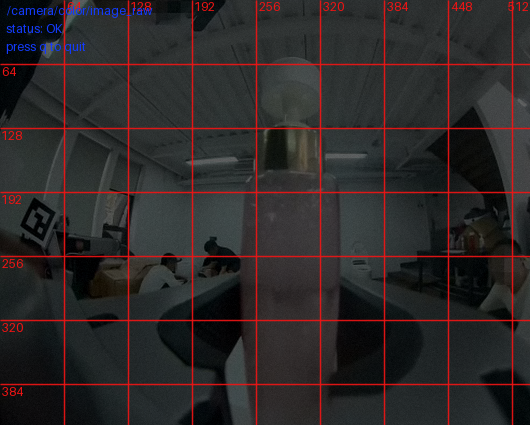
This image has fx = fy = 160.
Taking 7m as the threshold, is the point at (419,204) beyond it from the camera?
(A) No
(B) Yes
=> (A) No
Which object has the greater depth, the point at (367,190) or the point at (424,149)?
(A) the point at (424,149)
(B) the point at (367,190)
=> (B) the point at (367,190)
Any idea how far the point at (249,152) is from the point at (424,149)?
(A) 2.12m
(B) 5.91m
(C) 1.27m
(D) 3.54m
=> (D) 3.54m
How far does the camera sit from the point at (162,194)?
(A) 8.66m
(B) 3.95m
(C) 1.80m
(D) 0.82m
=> (B) 3.95m
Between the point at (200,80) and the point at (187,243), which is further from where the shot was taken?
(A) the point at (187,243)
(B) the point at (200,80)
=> (A) the point at (187,243)
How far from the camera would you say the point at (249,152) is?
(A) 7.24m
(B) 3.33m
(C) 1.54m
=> (B) 3.33m
